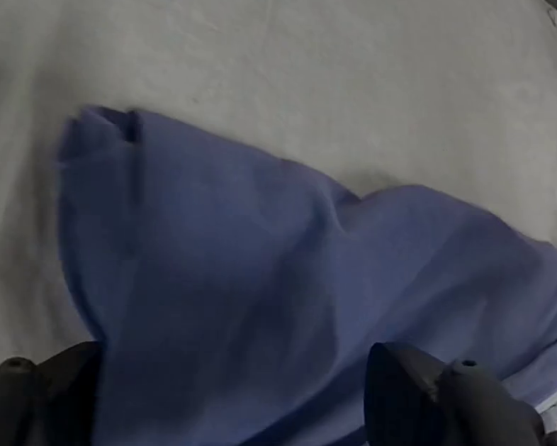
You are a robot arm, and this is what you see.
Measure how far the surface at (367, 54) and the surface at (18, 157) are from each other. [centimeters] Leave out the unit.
18.9

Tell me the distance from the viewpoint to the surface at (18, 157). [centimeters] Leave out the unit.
9.3

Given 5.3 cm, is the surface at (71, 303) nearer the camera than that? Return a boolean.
False

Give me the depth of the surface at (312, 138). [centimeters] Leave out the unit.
17.0

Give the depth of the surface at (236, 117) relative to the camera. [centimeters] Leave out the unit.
14.5

